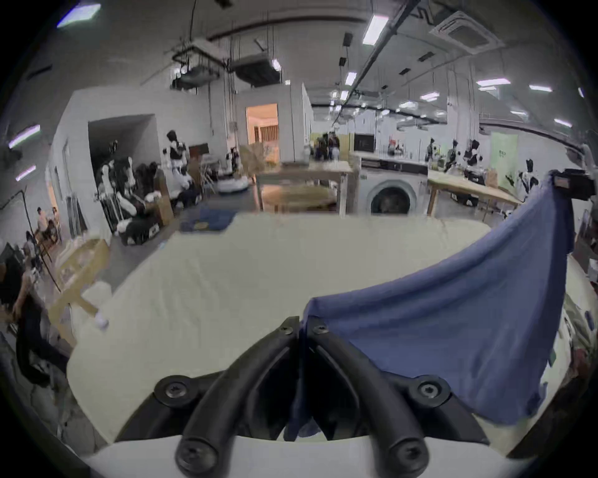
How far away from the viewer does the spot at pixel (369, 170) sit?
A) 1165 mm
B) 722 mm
A
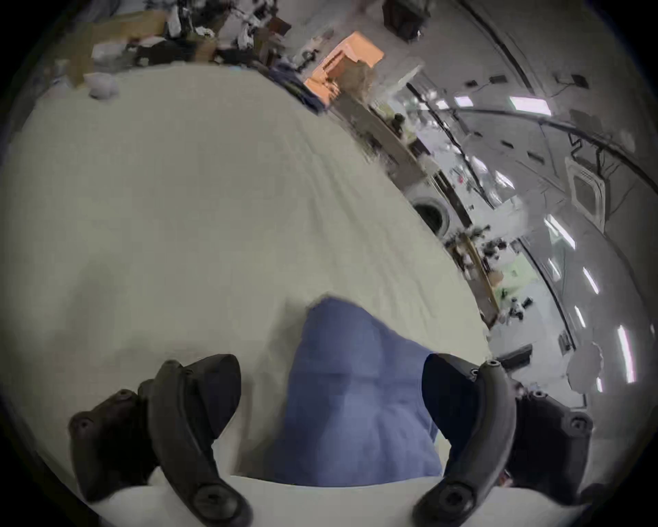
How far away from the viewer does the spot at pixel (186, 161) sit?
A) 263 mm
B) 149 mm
B
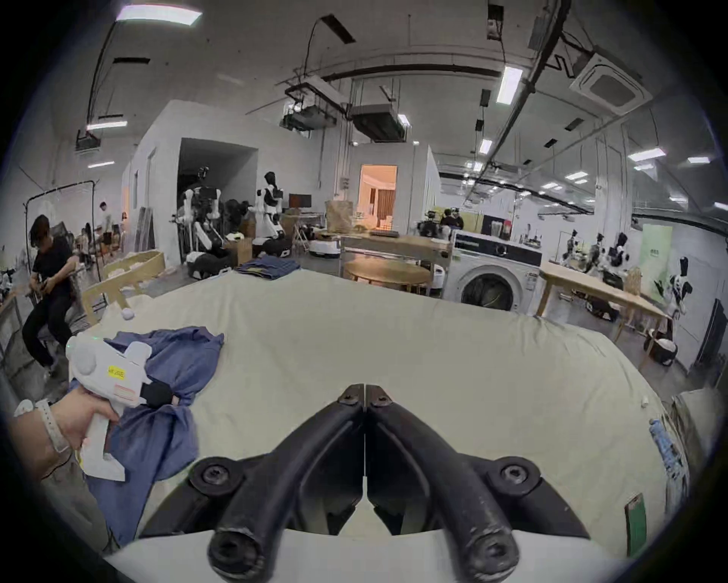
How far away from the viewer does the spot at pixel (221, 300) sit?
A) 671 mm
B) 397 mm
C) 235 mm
A
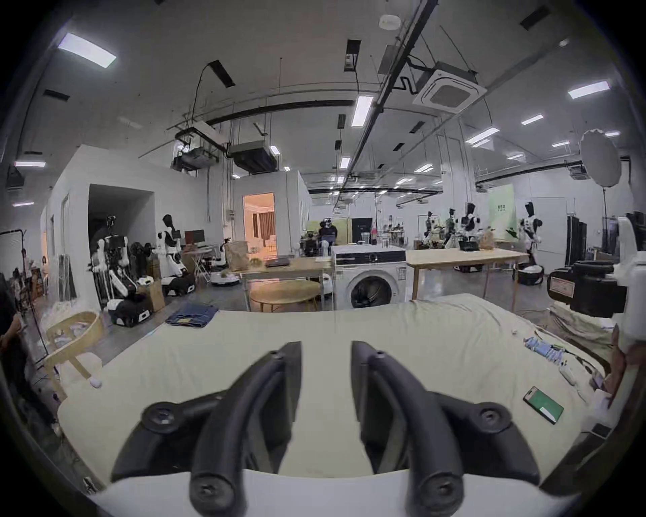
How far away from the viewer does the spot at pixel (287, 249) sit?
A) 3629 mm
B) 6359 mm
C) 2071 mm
B
